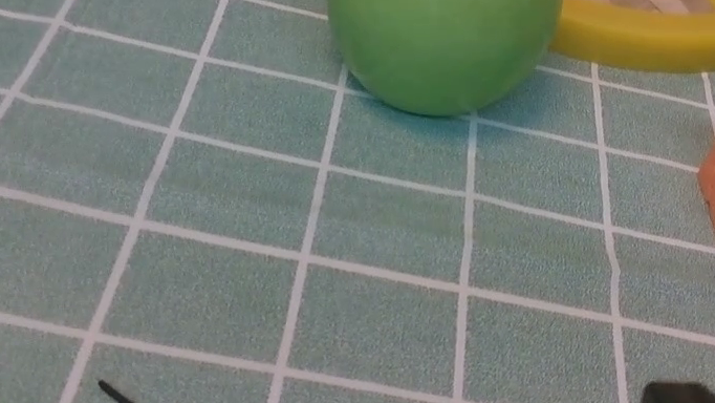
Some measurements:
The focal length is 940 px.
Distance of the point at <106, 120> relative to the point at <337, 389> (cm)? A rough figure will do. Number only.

11

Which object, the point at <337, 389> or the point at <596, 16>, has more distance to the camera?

point at <596, 16>

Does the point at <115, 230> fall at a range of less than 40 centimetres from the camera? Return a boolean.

true

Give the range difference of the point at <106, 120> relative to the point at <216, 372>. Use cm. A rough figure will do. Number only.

5

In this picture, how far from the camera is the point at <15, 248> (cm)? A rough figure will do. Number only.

26

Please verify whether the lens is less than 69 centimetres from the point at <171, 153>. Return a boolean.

true

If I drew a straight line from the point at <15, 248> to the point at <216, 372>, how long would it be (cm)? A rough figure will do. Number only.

6

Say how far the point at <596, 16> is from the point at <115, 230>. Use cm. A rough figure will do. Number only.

20

